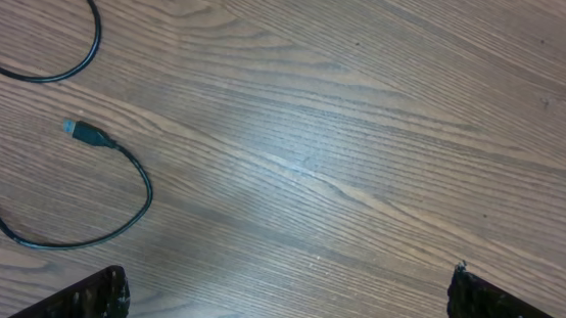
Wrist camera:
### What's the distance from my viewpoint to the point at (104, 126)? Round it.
13 inches from the camera.

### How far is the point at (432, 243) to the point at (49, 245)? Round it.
They're about 15 inches apart.

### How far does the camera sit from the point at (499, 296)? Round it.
Roughly 3 inches.

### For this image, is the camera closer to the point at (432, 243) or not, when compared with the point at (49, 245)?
no

